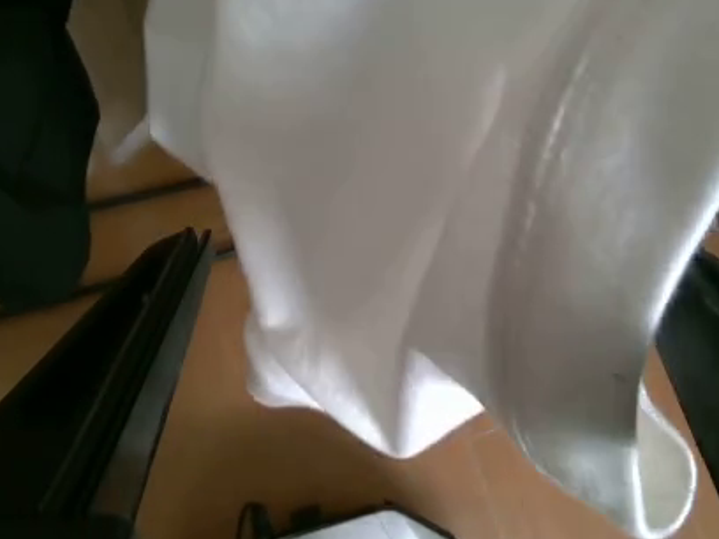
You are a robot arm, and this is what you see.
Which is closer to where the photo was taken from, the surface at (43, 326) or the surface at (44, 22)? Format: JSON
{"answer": "surface at (44, 22)"}
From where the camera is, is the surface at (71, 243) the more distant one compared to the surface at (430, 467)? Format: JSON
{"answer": false}
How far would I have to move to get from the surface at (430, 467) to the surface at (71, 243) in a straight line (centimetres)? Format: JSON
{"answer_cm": 83.2}
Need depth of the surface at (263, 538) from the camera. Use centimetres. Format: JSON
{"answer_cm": 84.1}
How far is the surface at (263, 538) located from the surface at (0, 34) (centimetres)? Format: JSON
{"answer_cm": 72.1}
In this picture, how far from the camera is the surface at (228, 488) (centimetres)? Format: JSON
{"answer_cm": 104.1}
